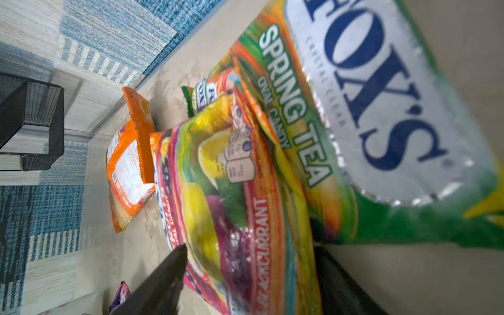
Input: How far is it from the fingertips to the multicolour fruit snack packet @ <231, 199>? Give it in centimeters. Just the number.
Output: 4.1
